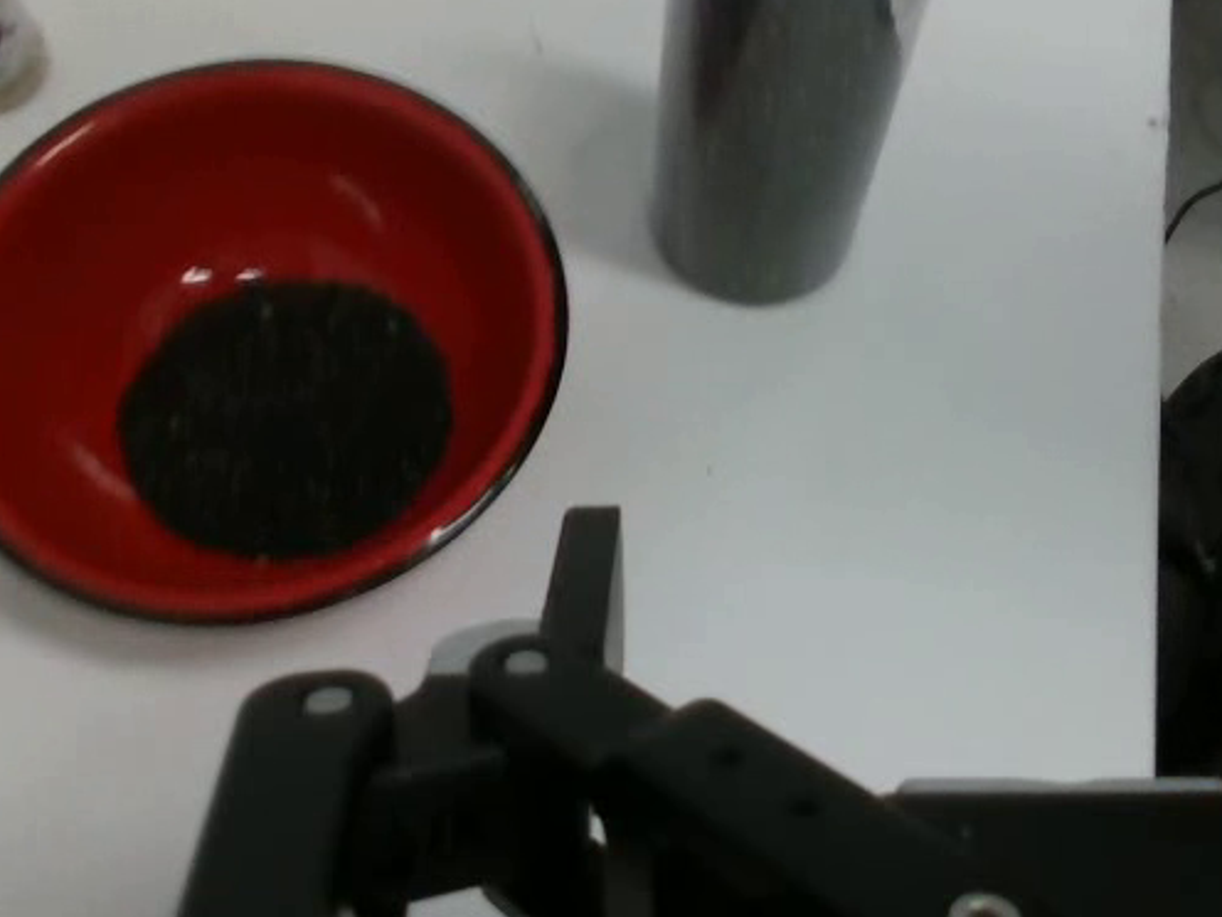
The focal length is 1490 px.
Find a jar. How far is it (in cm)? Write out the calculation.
Position in the image: (767, 112)
Endpoints: (663, 32), (909, 51)
Size in pixels = sqrt((909 - 663)^2 + (51 - 32)^2) = 247 px
Real size: about 6.0 cm
Depth = focal length * real size / size in pixels = 1490 * 6.0 / 247 = 36.2 cm
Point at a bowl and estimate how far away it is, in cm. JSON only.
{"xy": [67, 235], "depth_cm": 39.3}
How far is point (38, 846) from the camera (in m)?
0.37
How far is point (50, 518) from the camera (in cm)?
36.0
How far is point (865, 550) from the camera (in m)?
0.41
